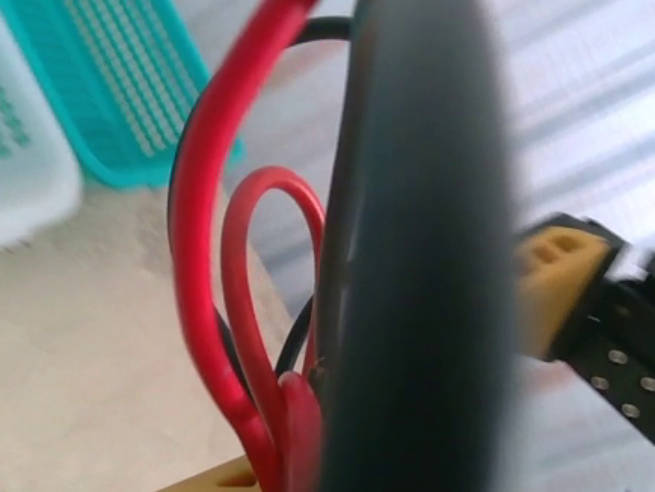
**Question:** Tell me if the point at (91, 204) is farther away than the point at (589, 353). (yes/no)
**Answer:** yes

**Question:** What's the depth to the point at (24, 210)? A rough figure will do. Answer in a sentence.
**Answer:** The range from the camera to the point at (24, 210) is 29cm.

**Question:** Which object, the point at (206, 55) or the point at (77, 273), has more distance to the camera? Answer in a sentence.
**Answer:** Depth comparison of the point at (206, 55) and the point at (77, 273): the farther is the point at (206, 55).

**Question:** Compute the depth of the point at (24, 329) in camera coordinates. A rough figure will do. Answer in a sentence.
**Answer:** The point at (24, 329) appears at a camera distance of 39cm.

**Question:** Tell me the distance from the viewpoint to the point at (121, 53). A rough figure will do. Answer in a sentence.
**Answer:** The scene depth at the point at (121, 53) is 58cm.

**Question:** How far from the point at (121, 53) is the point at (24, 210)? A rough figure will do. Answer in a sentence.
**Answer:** A straight line from the point at (24, 210) to the point at (121, 53) would be 34cm long.

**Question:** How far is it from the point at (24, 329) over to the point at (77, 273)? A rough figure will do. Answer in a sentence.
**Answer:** A string stretched from the point at (24, 329) to the point at (77, 273) would measure 8cm.

